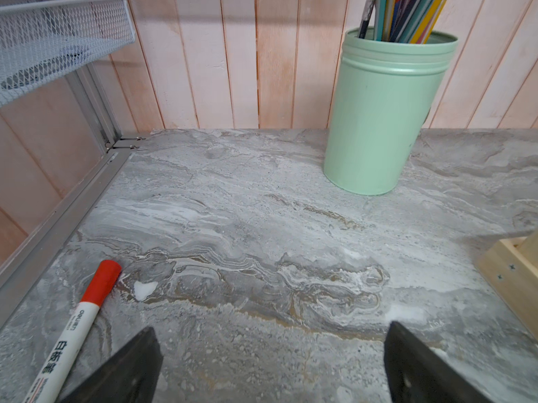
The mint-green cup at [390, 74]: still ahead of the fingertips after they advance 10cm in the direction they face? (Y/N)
Y
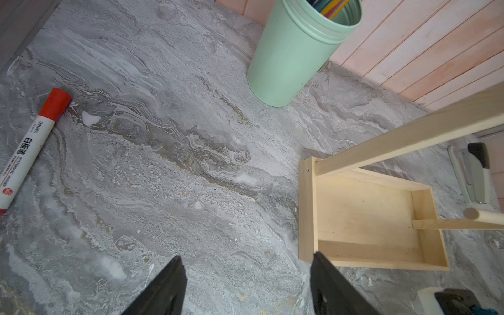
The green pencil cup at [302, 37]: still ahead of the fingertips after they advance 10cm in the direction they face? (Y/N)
Y
